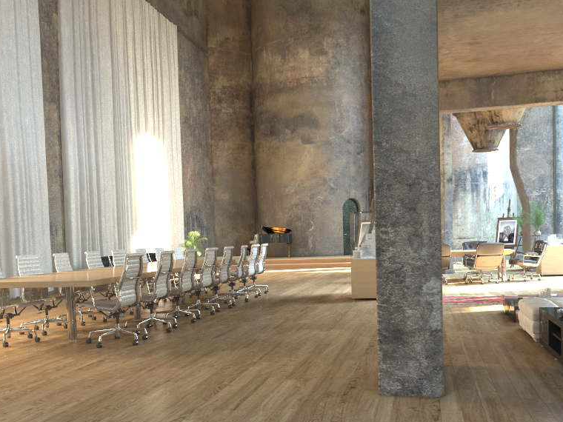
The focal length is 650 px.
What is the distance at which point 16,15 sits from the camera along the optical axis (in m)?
14.1

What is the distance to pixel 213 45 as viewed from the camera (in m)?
27.5

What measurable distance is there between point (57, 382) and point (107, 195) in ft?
42.2

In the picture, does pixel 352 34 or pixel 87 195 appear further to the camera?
pixel 352 34

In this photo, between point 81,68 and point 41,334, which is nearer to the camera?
point 41,334

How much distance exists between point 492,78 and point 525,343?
21.6 ft

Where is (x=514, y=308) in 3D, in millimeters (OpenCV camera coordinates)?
(2860, 1199, 7998)

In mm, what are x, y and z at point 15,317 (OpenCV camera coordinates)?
(-4252, 1702, 10164)

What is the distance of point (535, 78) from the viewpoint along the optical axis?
38.5 ft

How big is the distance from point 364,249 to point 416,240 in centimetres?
1993

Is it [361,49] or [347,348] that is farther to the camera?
[361,49]

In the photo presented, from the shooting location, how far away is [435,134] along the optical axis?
14.8ft

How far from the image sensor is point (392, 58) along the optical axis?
181 inches

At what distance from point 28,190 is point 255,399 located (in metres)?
11.0

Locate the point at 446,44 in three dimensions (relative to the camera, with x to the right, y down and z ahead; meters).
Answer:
(2.38, -2.39, 9.80)

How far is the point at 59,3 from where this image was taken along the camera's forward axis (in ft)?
52.4

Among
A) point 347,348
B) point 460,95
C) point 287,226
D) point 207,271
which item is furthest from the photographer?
point 287,226

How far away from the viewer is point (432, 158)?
4.52 metres

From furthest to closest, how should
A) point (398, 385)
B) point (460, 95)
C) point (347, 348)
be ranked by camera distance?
point (460, 95) → point (347, 348) → point (398, 385)

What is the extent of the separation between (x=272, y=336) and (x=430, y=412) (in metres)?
3.55

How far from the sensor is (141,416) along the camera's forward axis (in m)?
4.13

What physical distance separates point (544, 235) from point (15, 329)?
48.3 meters

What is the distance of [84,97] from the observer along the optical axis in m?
16.9
